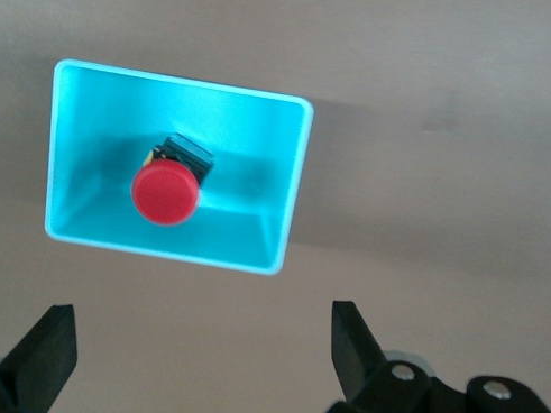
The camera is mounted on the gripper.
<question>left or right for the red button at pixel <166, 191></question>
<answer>left</answer>
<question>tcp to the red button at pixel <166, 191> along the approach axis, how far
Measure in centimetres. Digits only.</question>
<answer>8</answer>
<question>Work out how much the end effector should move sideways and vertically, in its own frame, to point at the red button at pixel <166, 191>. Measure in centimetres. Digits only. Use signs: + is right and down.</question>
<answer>(-3, -3)</answer>
